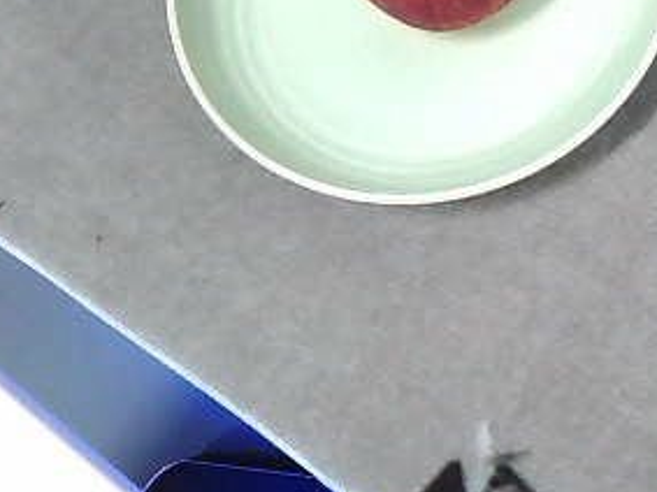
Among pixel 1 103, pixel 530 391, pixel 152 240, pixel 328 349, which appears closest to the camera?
pixel 530 391

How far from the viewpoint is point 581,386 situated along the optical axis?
367mm

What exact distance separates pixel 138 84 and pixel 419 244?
140mm

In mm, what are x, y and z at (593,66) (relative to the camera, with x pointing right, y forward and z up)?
(101, 395, 69)

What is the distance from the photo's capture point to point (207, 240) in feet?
1.39

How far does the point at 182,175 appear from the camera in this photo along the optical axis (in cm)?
43.4

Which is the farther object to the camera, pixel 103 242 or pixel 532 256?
pixel 103 242

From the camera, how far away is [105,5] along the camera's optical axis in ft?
1.53

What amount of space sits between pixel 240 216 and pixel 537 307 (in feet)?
0.40

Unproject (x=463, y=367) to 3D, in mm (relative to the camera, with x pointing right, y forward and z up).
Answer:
(49, 380, -45)

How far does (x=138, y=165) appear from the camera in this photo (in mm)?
440

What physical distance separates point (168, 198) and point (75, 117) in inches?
2.22

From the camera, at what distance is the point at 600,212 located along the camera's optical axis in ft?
1.26

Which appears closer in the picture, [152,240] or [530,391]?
[530,391]

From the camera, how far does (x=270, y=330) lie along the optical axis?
15.89 inches

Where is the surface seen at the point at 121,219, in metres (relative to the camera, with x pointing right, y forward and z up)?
(-0.081, 0.433, 0.010)

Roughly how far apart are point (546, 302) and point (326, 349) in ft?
0.28

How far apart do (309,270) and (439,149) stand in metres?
0.07

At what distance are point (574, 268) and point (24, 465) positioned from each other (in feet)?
0.72

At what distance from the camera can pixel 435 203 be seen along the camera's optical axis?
404 millimetres

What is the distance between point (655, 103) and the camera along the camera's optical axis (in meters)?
0.39

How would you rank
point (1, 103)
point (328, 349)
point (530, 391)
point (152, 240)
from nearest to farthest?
point (530, 391), point (328, 349), point (152, 240), point (1, 103)
